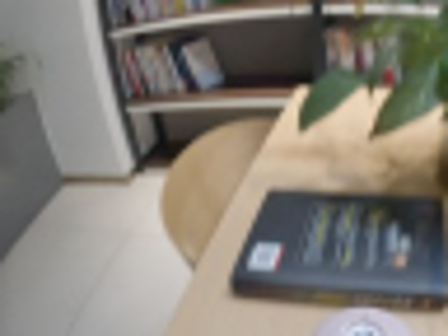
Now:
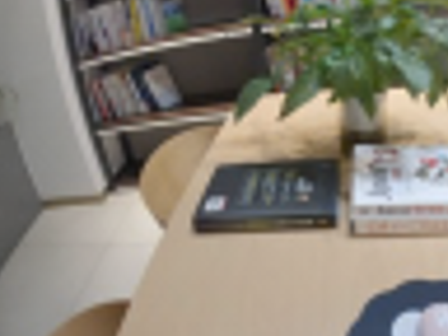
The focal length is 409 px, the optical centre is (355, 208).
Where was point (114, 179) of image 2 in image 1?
[142, 160]
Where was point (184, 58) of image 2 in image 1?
[230, 33]
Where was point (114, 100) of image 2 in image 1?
[148, 74]
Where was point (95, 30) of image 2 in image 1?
out of view
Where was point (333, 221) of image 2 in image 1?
[442, 304]
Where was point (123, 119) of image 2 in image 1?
[157, 95]
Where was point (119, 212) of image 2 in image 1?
[145, 196]
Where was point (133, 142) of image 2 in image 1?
[166, 121]
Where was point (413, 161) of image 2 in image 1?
out of view
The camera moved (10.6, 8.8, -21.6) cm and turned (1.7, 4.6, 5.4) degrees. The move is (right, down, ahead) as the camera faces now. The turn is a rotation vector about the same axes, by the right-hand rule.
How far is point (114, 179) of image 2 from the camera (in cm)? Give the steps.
In image 1: (142, 160)
Lens distortion: too large to triangulate
Depth: about 233.0 cm
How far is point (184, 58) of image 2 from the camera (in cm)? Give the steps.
In image 1: (230, 33)
Lens distortion: too large to triangulate
Depth: about 213.4 cm
